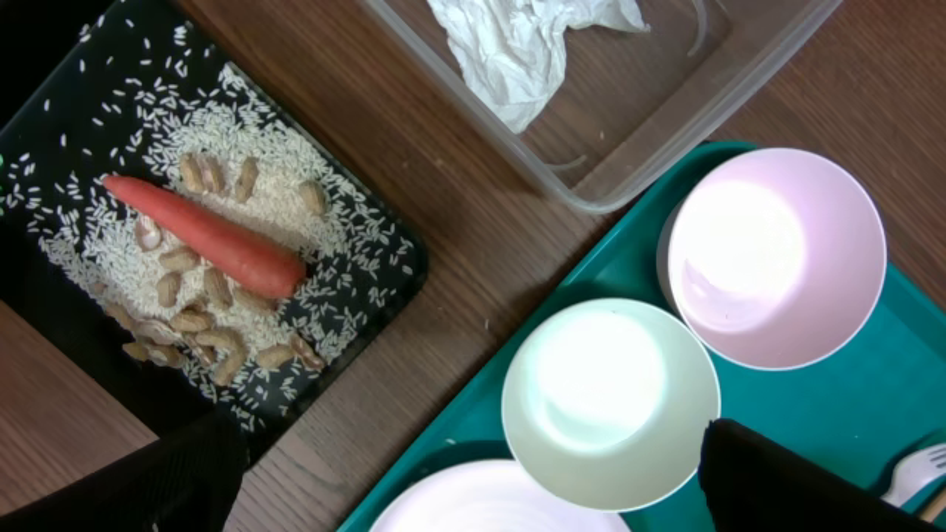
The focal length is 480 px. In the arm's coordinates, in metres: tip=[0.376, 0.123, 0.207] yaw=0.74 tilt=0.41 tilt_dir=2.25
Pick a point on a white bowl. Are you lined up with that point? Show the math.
White bowl: pixel (612, 384)
Spot straight below the gripper: (464, 304)
Error right in the image ≈ 0.092 m
Error up in the image ≈ -0.047 m
Image right, in the arm's axes = (cos(yaw), sin(yaw)) = (cos(0.74), sin(0.74)) = (0.738, 0.674)
Image up, in the arm's axes = (-sin(yaw), cos(yaw)) = (-0.674, 0.738)
Move = error right × image right + error up × image up = 0.092 × (0.738, 0.674) + (-0.047) × (-0.674, 0.738) = (0.100, 0.027) m
Target = tip + move = (0.376, 0.123) + (0.100, 0.027) = (0.476, 0.150) m
Length of the move = √(0.100² + 0.027²) = 0.104 m
Lined up (within 0.02 m)? 0.104 ≥ 0.02, so no
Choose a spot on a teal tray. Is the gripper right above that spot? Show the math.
Teal tray: pixel (849, 408)
Spot straight below the gripper: (464, 304)
Error right in the image ≈ 0.249 m
Error up in the image ≈ -0.067 m
Image right, in the arm's axes = (cos(yaw), sin(yaw)) = (cos(0.74), sin(0.74)) = (0.738, 0.674)
Image up, in the arm's axes = (-sin(yaw), cos(yaw)) = (-0.674, 0.738)
Move = error right × image right + error up × image up = 0.249 × (0.738, 0.674) + (-0.067) × (-0.674, 0.738) = (0.229, 0.118) m
Target = tip + move = (0.376, 0.123) + (0.229, 0.118) = (0.605, 0.241) m
Length of the move = √(0.229² + 0.118²) = 0.258 m
Lined up (within 0.02 m)? 0.258 ≥ 0.02, so no
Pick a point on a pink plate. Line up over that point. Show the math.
Pink plate: pixel (478, 497)
Spot straight below the gripper: (464, 304)
Error right in the image ≈ 0.010 m
Error up in the image ≈ -0.123 m
Image right, in the arm's axes = (cos(yaw), sin(yaw)) = (cos(0.74), sin(0.74)) = (0.738, 0.674)
Image up, in the arm's axes = (-sin(yaw), cos(yaw)) = (-0.674, 0.738)
Move = error right × image right + error up × image up = 0.010 × (0.738, 0.674) + (-0.123) × (-0.674, 0.738) = (0.090, -0.084) m
Target = tip + move = (0.376, 0.123) + (0.090, -0.084) = (0.466, 0.039) m
Length of the move = √(0.090² + (-0.084)²) = 0.123 m
Lined up to begin with (within 0.02 m)? 0.123 ≥ 0.02, so no
